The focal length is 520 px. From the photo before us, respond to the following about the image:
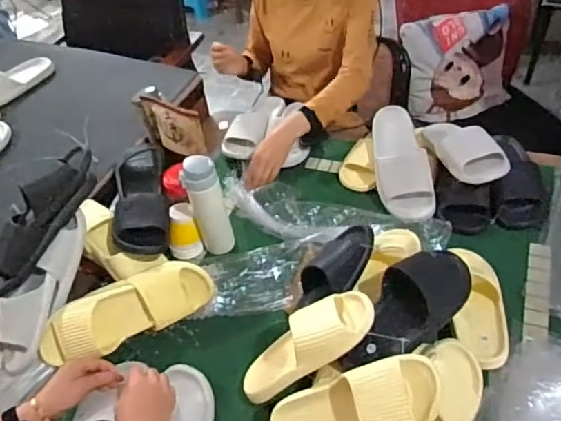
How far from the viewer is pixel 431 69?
1.476m

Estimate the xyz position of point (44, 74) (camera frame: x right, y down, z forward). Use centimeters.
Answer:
(-62.3, -35.8, 137.1)

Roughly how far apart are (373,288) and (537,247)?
33.1 cm

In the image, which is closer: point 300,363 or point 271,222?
point 300,363

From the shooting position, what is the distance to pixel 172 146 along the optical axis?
112.1 centimetres

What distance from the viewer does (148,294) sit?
2.946 feet

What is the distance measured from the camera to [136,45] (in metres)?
1.724

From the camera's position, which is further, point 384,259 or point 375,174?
point 375,174

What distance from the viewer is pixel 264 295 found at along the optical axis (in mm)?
963

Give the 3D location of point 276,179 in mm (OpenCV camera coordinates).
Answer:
(-9, -68, 1142)

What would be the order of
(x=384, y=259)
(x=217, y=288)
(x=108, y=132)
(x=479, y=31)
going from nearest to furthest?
(x=384, y=259) < (x=217, y=288) < (x=108, y=132) < (x=479, y=31)

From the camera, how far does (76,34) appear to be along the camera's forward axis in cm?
176.7

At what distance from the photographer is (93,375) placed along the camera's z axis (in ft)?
2.669

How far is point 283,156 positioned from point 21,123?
0.654 m

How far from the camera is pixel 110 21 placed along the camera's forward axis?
172.3 cm

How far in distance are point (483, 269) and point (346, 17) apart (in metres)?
0.661

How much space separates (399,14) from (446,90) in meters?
0.256

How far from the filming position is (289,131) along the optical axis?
1093 mm

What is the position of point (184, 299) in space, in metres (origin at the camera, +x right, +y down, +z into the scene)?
(-0.168, 0.156, 0.916)

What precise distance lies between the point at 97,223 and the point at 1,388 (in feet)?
1.060

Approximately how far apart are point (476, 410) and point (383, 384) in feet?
0.507

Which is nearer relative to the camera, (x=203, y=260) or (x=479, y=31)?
(x=203, y=260)

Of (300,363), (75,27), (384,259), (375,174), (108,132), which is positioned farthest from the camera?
(75,27)
